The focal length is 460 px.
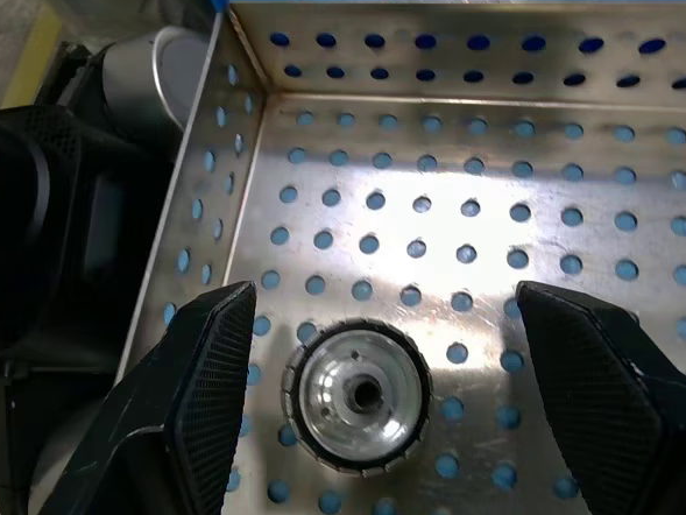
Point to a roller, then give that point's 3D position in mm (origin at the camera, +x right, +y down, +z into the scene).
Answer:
(360, 394), at (5, 36, 120)

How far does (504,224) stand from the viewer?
13.8cm

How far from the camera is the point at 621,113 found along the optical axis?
0.144 metres

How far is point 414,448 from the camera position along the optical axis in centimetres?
11.5

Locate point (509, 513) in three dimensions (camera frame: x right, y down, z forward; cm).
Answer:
(4.1, 6.3, 11.4)

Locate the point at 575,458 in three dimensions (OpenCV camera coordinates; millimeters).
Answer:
(40, 35, 79)

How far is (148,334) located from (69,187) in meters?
0.113

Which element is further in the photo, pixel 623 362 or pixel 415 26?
pixel 415 26

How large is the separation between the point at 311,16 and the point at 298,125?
0.125 feet

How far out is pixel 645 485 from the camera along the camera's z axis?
0.205 ft

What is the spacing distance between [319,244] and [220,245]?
0.101ft

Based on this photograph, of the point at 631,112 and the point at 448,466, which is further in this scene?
the point at 631,112

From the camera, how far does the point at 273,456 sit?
0.406 feet

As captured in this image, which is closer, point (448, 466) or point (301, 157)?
point (448, 466)

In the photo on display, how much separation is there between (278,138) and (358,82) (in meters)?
0.033

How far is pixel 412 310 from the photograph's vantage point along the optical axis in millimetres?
132

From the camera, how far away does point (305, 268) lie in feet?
0.465

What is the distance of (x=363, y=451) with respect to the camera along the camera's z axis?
0.114 m
